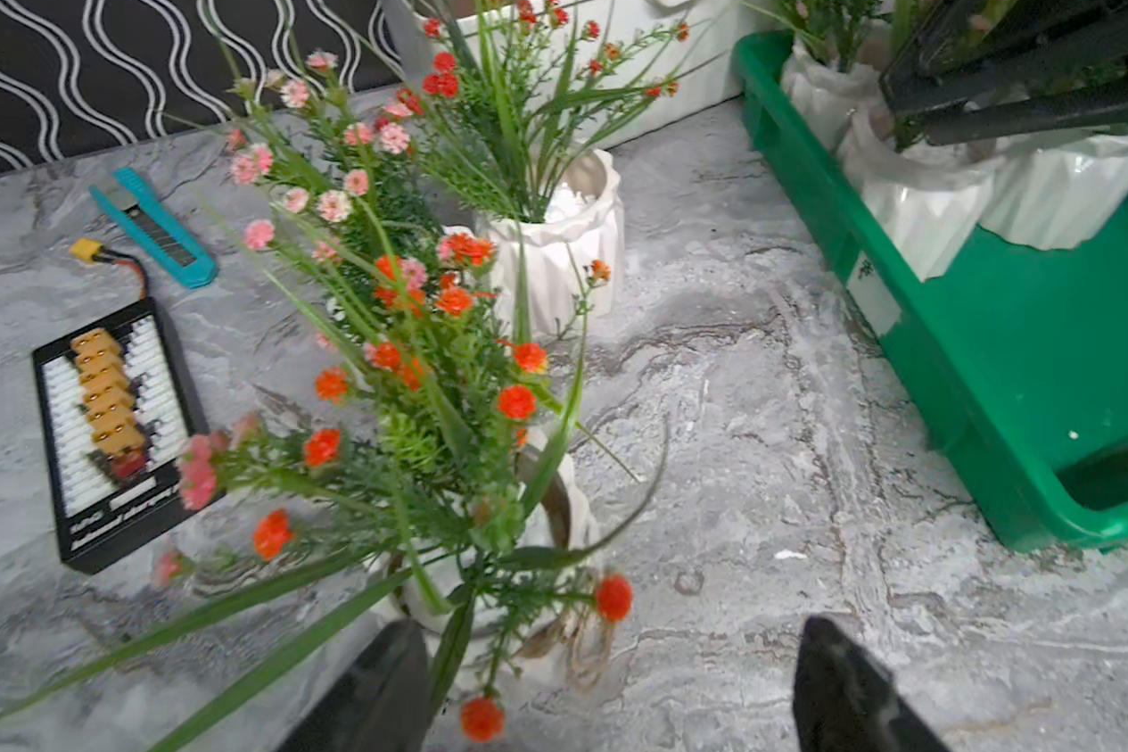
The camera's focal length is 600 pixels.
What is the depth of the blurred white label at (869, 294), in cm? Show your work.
True size ~ 4.3 cm
Edges: (852, 269), (892, 329)
Apparent size = sqrt((892 - 852)**2 + (329 - 269)**2) = 72 px
Distance = focal length * true size / apparent size = 600 * 4.3 / 72 = 35.8 cm
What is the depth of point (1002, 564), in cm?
28.6
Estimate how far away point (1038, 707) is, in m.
0.251
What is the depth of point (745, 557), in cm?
29.0
